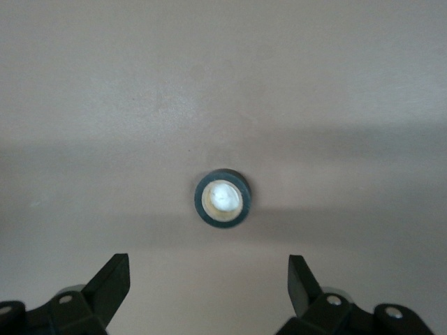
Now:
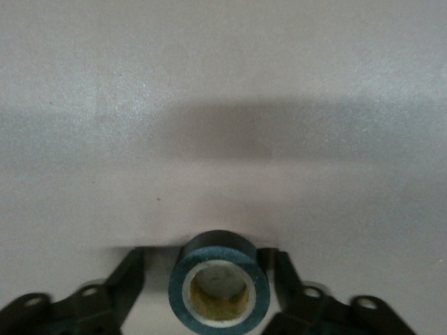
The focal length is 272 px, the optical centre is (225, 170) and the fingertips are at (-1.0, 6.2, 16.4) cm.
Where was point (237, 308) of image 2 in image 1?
[232, 213]
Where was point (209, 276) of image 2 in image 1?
[219, 196]
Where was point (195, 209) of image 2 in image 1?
[211, 155]
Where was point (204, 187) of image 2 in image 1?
[215, 143]
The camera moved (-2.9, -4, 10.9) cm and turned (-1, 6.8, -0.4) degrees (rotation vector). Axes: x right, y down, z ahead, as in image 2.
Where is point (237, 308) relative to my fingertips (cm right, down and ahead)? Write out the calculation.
Same point in image 1: (232, 213)
Lens distortion: small
Without the rotation = (232, 213) rotated by (1, -6.8, 0.4) degrees = (199, 208)
Disparity in y = 208 - 308 = -100 px
Pixels from centre = 208 - 170 = 38 px
Depth = (focal length * move down - pixels from centre * move ahead) / disparity = (272 * (-4) - 38 * 10.9) / (-100) = (-1088 - 414.2) / (-100) = -1502.2 / (-100) = 15.0 cm
Right of the camera = (x - centre x) * depth / focal length = (237 - 225) * 15.0 / 272 = 0.7 cm
Down from the camera = (y - centre y) * depth / focal length = (308 - 170) * 15.0 / 272 = 7.6 cm
From the fingertips = (right, down, depth) - fingertips = (0.7, 7.6, 15.0) - (-1.0, 6.2, 16.4) = (1.7, 1.4, -1.4) cm
Is that point where the fingertips would close? maybe
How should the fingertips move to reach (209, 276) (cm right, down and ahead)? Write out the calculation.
Same point in image 1: (219, 196)
Lens distortion: small
Without the rotation = (219, 196) rotated by (1, -6.8, 0.4) degrees = (186, 191)
Disparity in y = 191 - 276 = -85 px
Pixels from centre = 191 - 170 = 21 px
Depth = (focal length * move down - pixels from centre * move ahead) / disparity = (272 * (-4) - 21 * 10.9) / (-85) = (-1088 - 228.9) / (-85) = -1316.9 / (-85) = 15.5 cm
Right of the camera = (x - centre x) * depth / focal length = (209 - 225) * 15.5 / 272 = -0.9 cm
Down from the camera = (y - centre y) * depth / focal length = (276 - 170) * 15.5 / 272 = 6.0 cm
From the fingertips = (right, down, depth) - fingertips = (-0.9, 6.0, 15.5) - (-1.0, 6.2, 16.4) = (0.1, -0.2, -0.9) cm
Is that point where the fingertips would close? yes
